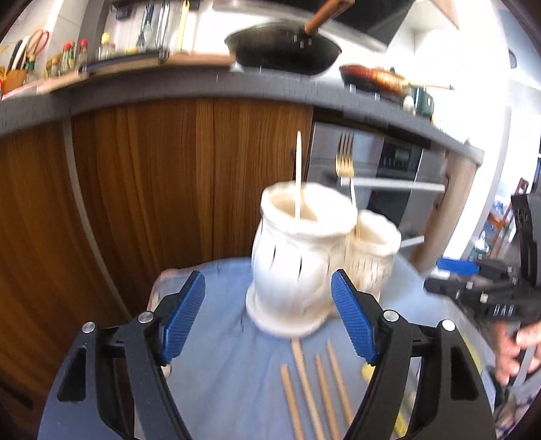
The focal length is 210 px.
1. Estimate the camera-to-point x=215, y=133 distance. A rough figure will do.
Approx. 34 centimetres.
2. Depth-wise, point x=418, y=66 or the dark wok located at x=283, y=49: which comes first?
The dark wok located at x=283, y=49.
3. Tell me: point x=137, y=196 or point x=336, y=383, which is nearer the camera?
Point x=336, y=383.
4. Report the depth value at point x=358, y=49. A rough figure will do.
Approx. 79 centimetres.
